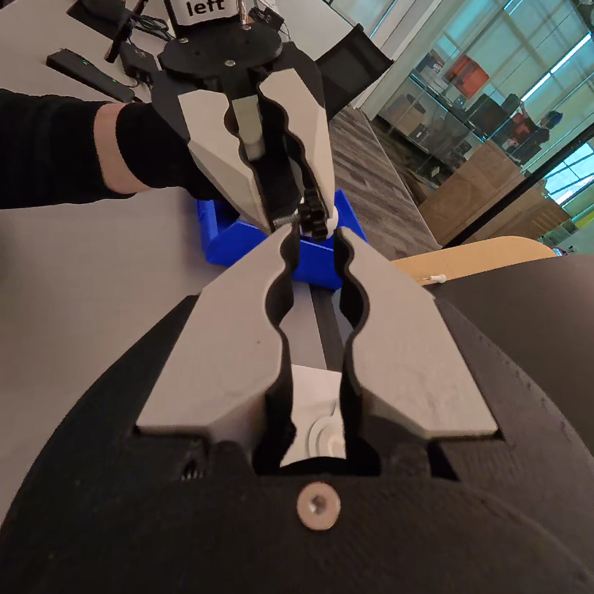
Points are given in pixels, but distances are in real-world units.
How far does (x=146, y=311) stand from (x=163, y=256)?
94 millimetres

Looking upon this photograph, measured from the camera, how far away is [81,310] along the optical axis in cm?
38.9

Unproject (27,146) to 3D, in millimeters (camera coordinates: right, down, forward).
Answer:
(-228, -131, 302)

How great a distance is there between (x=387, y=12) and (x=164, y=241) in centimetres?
548.6

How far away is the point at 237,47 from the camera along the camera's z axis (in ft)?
0.66

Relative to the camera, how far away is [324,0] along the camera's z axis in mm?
4106

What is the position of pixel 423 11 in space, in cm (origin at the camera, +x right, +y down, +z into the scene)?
(159.1, -362.9, 401.5)

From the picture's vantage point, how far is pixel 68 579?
48 mm

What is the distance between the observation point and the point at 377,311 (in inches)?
3.54

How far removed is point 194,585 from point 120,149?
0.33m

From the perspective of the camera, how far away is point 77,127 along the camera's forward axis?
301mm

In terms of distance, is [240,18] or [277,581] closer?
[277,581]

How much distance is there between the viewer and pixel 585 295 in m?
0.37

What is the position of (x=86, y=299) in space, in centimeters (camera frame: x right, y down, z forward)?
(-22.7, -0.2, 39.9)

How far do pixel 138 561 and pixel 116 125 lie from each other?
33.0 centimetres

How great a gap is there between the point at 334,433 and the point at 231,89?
0.41 meters

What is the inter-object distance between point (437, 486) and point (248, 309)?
56mm

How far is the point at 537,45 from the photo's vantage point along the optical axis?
435.8 cm

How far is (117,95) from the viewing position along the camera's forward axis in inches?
25.19
